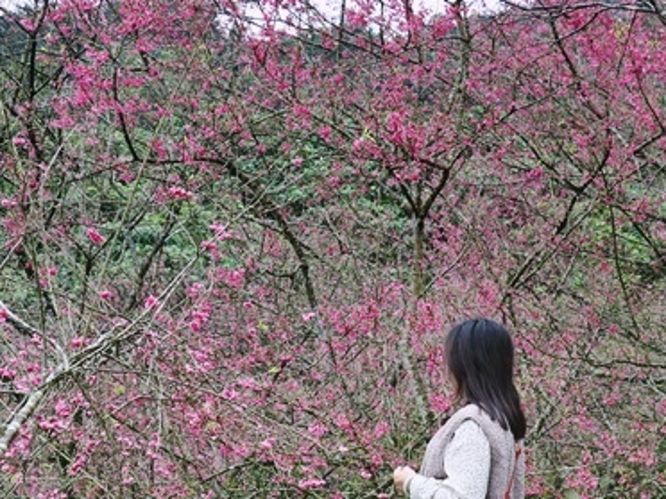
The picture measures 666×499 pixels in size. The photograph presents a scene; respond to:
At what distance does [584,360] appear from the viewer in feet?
15.2

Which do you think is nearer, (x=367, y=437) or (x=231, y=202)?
(x=367, y=437)

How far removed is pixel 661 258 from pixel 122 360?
279 cm

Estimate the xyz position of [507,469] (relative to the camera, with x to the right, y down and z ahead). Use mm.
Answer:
(452, 571, 2751)

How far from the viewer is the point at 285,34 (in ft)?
16.5

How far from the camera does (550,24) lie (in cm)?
470

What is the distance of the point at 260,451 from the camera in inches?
151

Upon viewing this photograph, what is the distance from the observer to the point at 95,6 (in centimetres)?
508

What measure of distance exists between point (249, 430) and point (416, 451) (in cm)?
67

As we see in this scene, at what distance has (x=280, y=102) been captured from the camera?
505 centimetres

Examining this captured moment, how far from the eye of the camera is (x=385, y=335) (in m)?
4.43

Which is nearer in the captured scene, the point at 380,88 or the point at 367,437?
the point at 367,437

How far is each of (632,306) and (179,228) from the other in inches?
83.9

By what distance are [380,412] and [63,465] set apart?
3.93 feet

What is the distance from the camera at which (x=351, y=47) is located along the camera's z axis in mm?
5011

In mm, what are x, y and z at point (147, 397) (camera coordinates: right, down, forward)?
(-661, 532, 3868)

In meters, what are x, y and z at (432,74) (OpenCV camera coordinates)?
(0.46, -0.80, 4.97)

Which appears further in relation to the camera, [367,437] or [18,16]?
[18,16]

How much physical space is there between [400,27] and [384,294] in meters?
1.25

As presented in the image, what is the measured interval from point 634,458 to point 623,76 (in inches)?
68.8

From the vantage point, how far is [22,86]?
4.97 metres
